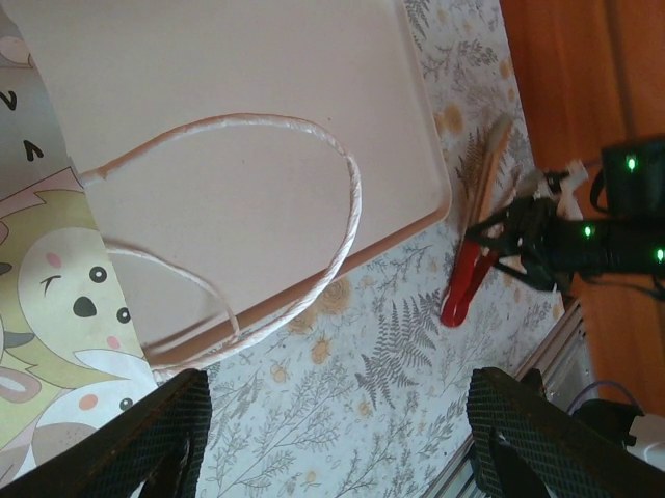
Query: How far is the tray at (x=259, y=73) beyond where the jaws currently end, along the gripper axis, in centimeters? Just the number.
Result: 28.7
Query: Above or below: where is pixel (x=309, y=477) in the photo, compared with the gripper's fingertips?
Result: below
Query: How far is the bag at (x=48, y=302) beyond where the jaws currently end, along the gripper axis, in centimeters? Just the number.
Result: 3.1
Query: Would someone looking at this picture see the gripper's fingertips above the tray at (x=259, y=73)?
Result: no
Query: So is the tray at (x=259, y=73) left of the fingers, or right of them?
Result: left
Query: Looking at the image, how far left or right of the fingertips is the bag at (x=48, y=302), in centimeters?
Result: left by 9.0
